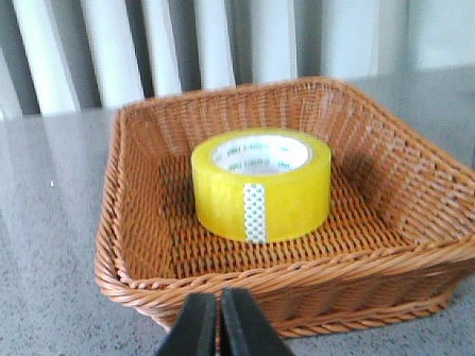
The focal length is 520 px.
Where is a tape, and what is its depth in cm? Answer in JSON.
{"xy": [261, 180], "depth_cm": 36.7}
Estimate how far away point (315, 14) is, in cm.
73.8
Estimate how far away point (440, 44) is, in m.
0.77
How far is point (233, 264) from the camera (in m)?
0.37
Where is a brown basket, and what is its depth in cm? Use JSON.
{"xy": [414, 222], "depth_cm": 37.1}
